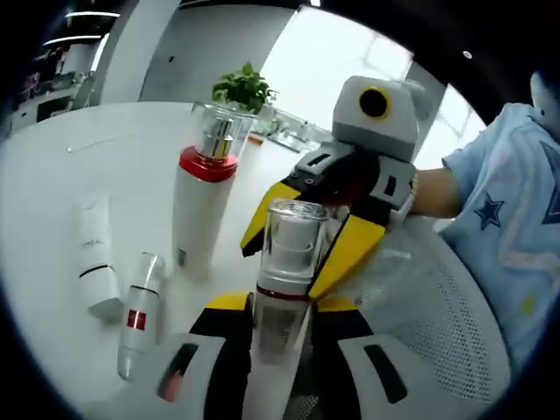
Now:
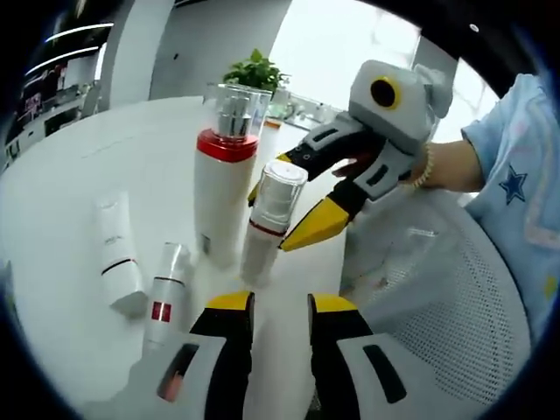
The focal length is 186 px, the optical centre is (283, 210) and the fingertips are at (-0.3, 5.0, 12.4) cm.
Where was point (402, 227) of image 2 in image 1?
[382, 247]
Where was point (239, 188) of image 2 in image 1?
[217, 207]
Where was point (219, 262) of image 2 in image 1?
[193, 275]
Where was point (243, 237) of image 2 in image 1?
[218, 254]
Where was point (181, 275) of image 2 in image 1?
[156, 285]
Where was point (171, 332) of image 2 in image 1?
[146, 340]
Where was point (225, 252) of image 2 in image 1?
[200, 266]
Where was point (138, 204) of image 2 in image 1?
[118, 209]
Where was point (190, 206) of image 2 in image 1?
[168, 217]
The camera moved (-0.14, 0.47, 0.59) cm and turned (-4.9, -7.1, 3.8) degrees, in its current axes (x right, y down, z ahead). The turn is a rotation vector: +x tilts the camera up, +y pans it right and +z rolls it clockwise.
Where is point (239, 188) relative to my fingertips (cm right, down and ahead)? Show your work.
Match in image 1: (217, 207)
Lens distortion: small
Without the rotation = (217, 207) rotated by (4.9, 7.1, -3.8) degrees = (241, 195)
Shift in y = 195 − 188 = 7 px, too small to triangulate
Depth ≈ 13.0 cm
Right of the camera = (x − centre x) × depth / focal length = (239 − 283) × 13.0 / 186 = -3.1 cm
Down from the camera = (y − centre y) × depth / focal length = (188 − 210) × 13.0 / 186 = -1.5 cm
From the fingertips = (right, down, depth) − fingertips = (-3.1, -1.5, 13.0) − (-0.3, 5.0, 12.4) = (-2.8, -6.5, 0.6) cm
Between the fingers? no
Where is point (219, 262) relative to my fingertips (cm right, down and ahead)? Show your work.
Match in image 1: (193, 275)
Lens distortion: too large to triangulate
Depth ≈ 17.4 cm
Right of the camera ≈ -6.5 cm
Down from the camera ≈ 5.2 cm
From the fingertips = (right, down, depth) − fingertips = (-6.5, 5.2, 17.4) − (-0.3, 5.0, 12.4) = (-6.2, 0.2, 5.0) cm
Between the fingers? no
